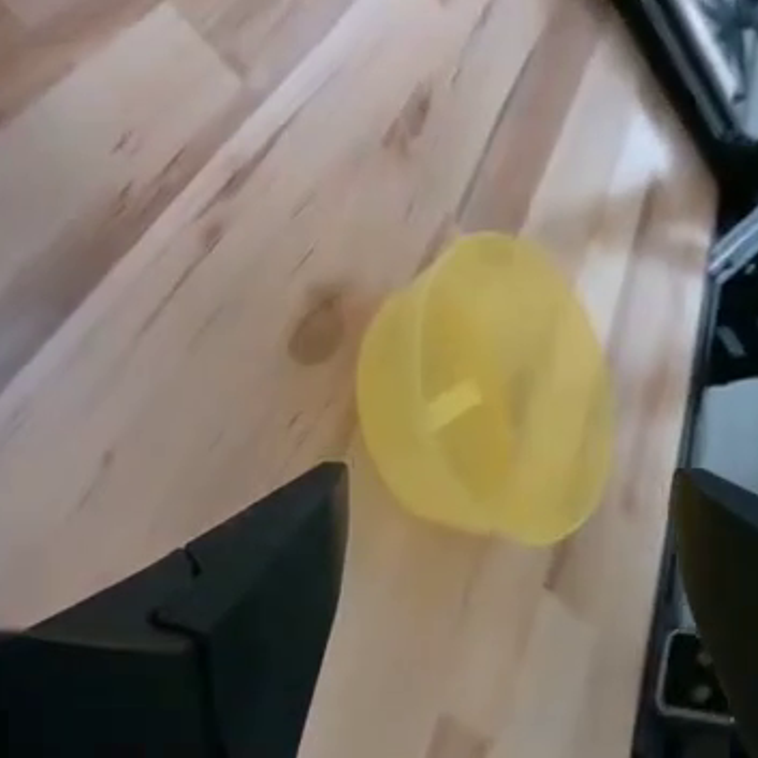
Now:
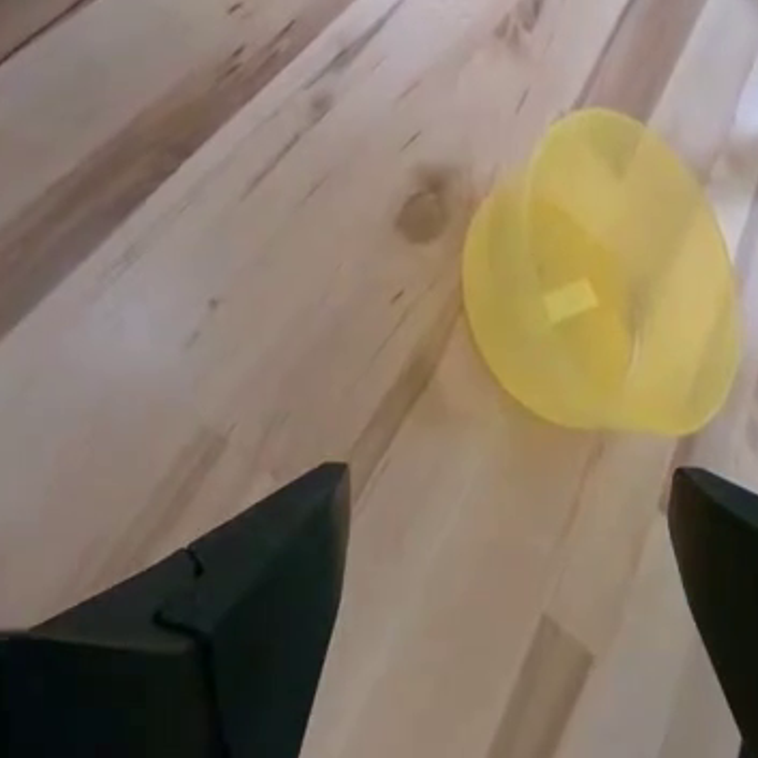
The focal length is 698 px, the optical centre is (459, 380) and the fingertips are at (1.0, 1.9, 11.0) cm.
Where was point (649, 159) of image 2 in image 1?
[529, 265]
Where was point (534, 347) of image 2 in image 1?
[425, 452]
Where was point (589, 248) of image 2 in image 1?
[475, 348]
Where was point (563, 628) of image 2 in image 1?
[460, 720]
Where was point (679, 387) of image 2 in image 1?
[557, 486]
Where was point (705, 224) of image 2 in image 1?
[577, 316]
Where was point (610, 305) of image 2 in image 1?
[495, 402]
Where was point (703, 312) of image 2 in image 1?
[580, 401]
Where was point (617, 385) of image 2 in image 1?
[503, 485]
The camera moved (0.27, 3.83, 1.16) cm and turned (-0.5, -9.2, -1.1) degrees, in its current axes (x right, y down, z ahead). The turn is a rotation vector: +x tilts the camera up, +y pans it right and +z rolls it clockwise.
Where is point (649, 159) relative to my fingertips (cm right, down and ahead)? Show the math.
Same point in image 1: (529, 265)
Lens distortion: small
Without the rotation = (529, 265) rotated by (0.5, 9.2, 1.1) degrees = (648, 258)
Parallax in y = 258 - 159 = 99 px
Pixels from centre = 258 - 380 = -122 px
Depth = (focal length × move down - pixels from centre × move ahead) / parallax = (698 × 3.83 - (-122) × 1.16) / 99 = (2673.34 - (-141.52)) / 99 = 2814.86 / 99 = 28.4 cm
Right of the camera = (x - centre x) × depth / focal length = (649 - 459) × 28.4 / 698 = 7.7 cm
Down from the camera = (y - centre y) × depth / focal length = (159 - 380) × 28.4 / 698 = -9.0 cm
Offset = (right, down, depth) - fingertips = (7.7, -9.0, 28.4) - (1.0, 1.9, 11.0) = (6.7, -10.9, 17.4) cm
Would the fingertips close on that exact spot? no
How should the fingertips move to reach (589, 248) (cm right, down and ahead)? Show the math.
Same point in image 1: (475, 348)
Lens distortion: small
Without the rotation = (475, 348) rotated by (0.5, 9.2, 1.1) degrees = (589, 343)
Parallax in y = 343 - 248 = 95 px
Pixels from centre = 343 - 380 = -37 px
Depth = (focal length × move down - pixels from centre × move ahead) / parallax = (698 × 3.83 - (-37) × 1.16) / 95 = (2673.34 - (-42.92)) / 95 = 2716.26 / 95 = 28.6 cm
Right of the camera = (x - centre x) × depth / focal length = (589 - 459) × 28.6 / 698 = 5.3 cm
Down from the camera = (y - centre y) × depth / focal length = (248 - 380) × 28.6 / 698 = -5.4 cm
Offset = (right, down, depth) - fingertips = (5.3, -5.4, 28.6) - (1.0, 1.9, 11.0) = (4.3, -7.3, 17.6) cm
Would the fingertips close on that exact spot? no
